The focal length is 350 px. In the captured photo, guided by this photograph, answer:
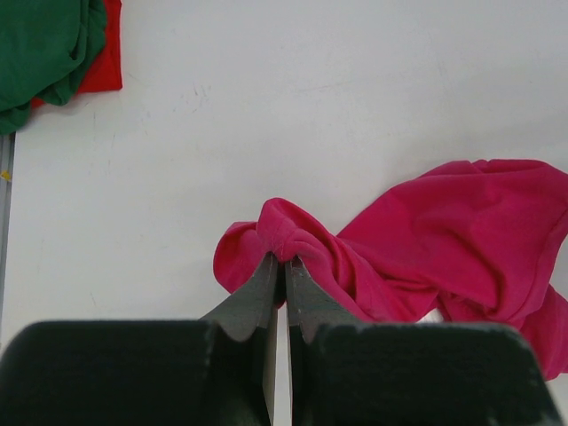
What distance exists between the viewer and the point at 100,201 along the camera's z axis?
0.444 meters

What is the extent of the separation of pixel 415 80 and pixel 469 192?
0.662 ft

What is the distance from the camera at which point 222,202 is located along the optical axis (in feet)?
1.402

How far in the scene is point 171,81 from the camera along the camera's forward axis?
484 millimetres

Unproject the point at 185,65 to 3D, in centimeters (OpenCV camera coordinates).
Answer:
(-14.2, -21.7, 48.9)

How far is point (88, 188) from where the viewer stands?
0.451 meters

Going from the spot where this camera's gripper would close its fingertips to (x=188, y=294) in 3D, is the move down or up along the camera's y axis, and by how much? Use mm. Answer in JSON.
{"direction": "down", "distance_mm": 70}

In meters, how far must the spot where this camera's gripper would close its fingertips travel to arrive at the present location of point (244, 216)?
0.276

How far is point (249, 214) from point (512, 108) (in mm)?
349

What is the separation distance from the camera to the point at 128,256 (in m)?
0.420

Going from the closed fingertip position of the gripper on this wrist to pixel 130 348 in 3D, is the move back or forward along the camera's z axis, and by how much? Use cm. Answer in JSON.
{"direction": "back", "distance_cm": 11.8}

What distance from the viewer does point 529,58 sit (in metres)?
0.442

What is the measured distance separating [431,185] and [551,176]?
98mm

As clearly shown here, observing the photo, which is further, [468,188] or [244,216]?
[244,216]

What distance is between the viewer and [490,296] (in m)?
0.304

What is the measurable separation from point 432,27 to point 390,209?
0.914 ft

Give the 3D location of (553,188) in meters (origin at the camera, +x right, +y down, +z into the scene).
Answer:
(0.225, -0.025, 0.290)

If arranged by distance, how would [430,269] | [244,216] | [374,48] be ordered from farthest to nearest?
[374,48] > [244,216] > [430,269]

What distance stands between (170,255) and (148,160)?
5.22 inches

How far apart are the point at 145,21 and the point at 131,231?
32.4 cm

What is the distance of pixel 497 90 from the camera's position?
43.4 cm

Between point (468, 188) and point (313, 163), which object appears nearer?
point (468, 188)

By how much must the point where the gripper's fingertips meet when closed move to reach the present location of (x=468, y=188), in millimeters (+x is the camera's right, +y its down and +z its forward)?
(170, -45, 170)

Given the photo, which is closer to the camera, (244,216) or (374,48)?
(244,216)

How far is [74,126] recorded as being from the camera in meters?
0.479

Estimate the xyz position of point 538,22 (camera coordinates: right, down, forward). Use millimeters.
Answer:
(332, -258, 454)

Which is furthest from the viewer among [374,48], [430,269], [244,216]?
[374,48]
